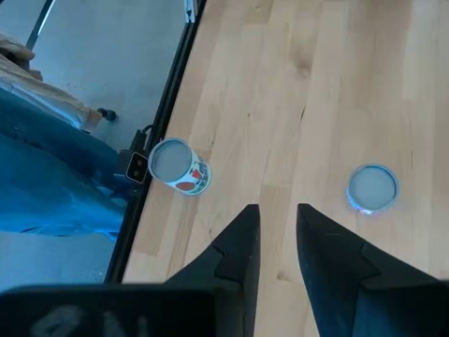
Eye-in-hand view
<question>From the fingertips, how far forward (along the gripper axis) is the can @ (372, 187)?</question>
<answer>273mm</answer>
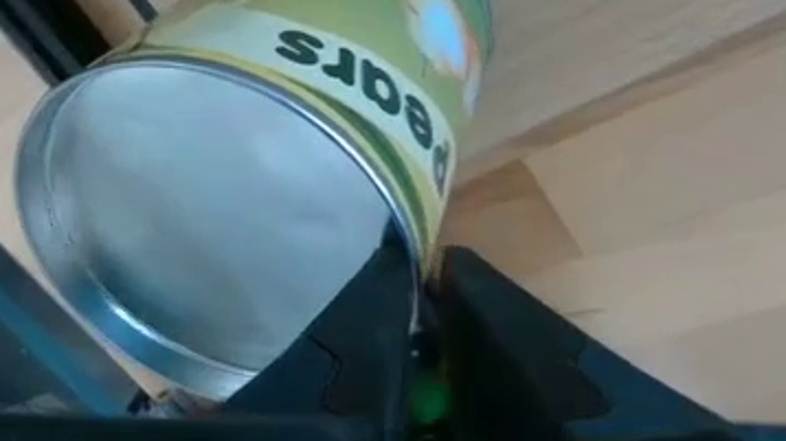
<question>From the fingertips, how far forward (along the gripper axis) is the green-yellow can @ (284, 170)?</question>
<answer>11mm</answer>
